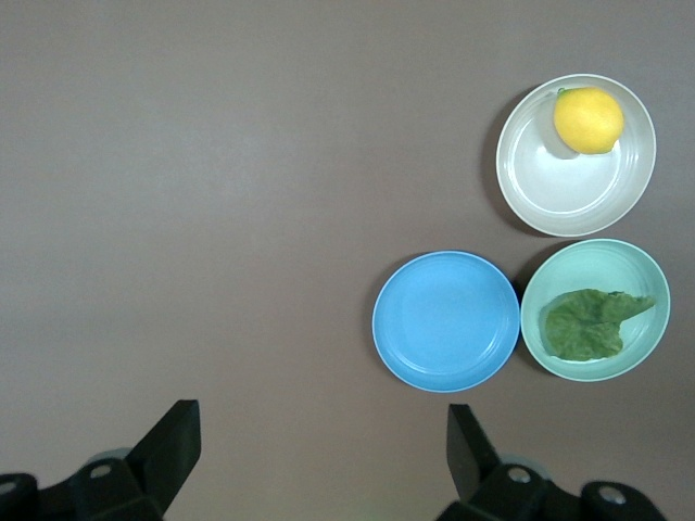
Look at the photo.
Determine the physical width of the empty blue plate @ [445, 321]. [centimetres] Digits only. 19.7
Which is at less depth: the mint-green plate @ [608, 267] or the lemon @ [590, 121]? lemon
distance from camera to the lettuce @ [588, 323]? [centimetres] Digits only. 57.2
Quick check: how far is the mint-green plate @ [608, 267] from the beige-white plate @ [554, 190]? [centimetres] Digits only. 13.0
